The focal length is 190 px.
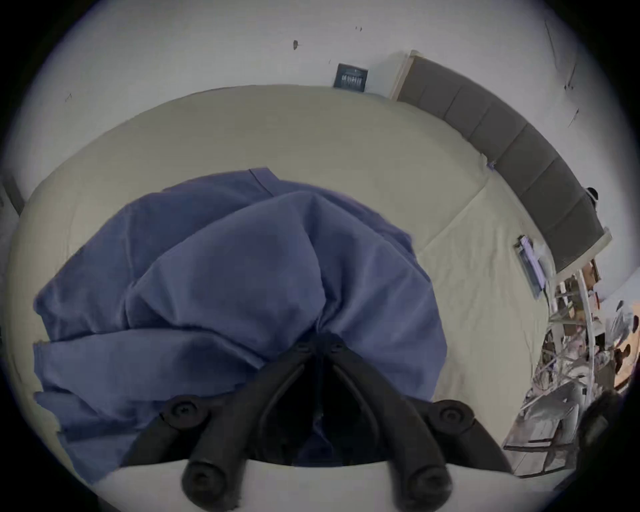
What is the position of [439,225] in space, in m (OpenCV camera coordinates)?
(0.167, -0.043, 0.229)

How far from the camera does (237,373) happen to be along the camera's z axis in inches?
4.05

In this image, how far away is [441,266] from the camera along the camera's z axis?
0.638 ft

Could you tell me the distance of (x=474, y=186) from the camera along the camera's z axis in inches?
13.40

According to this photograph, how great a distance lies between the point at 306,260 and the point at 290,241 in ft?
0.052

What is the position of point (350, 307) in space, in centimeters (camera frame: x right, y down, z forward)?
(1.9, 3.3, 11.7)

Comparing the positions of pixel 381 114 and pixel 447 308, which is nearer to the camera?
pixel 447 308

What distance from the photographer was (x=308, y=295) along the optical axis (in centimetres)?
11.6

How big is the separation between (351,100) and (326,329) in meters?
0.687

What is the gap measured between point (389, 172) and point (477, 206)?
0.736 feet

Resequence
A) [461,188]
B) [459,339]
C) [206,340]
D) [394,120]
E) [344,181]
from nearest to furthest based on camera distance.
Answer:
[206,340] < [459,339] < [344,181] < [461,188] < [394,120]

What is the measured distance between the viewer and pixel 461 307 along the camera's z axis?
0.176 m

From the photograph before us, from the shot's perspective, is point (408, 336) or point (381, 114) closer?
point (408, 336)

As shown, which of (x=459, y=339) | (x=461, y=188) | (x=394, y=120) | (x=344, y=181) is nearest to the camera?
(x=459, y=339)

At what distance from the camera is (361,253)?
0.125 meters

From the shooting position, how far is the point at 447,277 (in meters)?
0.190

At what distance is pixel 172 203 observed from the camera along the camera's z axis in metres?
0.143

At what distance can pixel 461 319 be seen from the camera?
168 millimetres

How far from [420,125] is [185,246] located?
2.376 feet

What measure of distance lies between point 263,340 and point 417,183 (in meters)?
0.303

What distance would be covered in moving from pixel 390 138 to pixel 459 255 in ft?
0.933

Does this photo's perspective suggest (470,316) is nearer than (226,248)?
No

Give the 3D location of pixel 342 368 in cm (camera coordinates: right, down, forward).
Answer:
(1.0, 4.9, 7.3)
